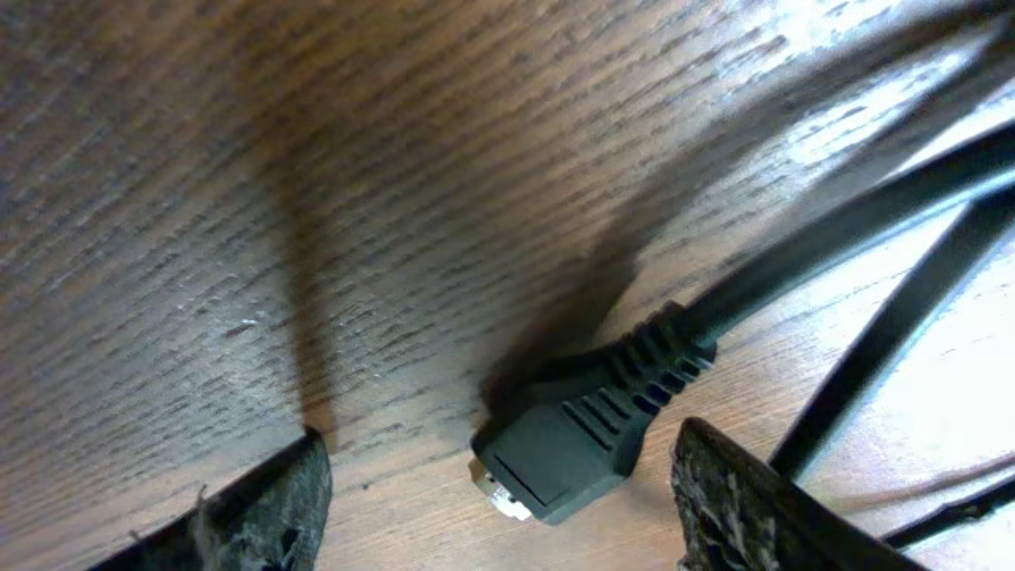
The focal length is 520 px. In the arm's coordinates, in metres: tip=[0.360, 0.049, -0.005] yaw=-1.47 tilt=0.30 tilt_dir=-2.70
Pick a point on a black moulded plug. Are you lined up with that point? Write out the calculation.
Black moulded plug: pixel (573, 436)
Going straight down, the gripper lands at: (501, 472)
Gap right in the image ≈ 0.011 m
Gap up in the image ≈ 0.016 m
Image right, in the arm's axes = (cos(yaw), sin(yaw)) = (cos(-1.47), sin(-1.47)) = (0.101, -0.995)
Image up, in the arm's axes = (-sin(yaw), cos(yaw)) = (0.995, 0.101)
Move = gap right × image right + gap up × image up = 0.011 × (0.101, -0.995) + 0.016 × (0.995, 0.101) = (0.017, -0.009) m
Target = tip + move = (0.360, 0.049) + (0.017, -0.009) = (0.377, 0.040) m
Length of the move = √(0.017² + (-0.009)²) = 0.019 m
Lined up (within 0.02 m)? 0.019 < 0.02, so yes
